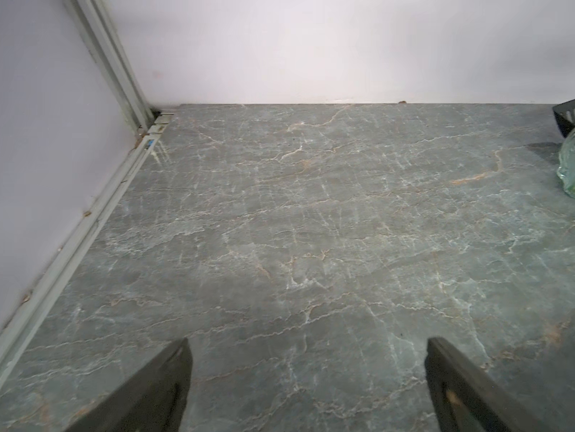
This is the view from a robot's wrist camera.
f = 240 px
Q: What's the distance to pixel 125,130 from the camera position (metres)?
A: approx. 0.418 m
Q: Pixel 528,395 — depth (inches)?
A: approx. 6.2 in
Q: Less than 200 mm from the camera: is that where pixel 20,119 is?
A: no
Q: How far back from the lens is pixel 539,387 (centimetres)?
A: approx. 16.0 cm
